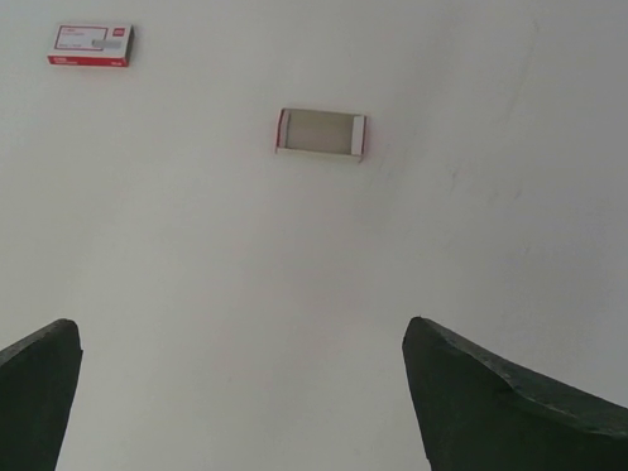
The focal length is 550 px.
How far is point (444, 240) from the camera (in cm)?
39.7
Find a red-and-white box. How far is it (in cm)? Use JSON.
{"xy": [87, 44], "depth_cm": 46.0}
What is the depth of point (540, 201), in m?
0.405
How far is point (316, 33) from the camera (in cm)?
46.8
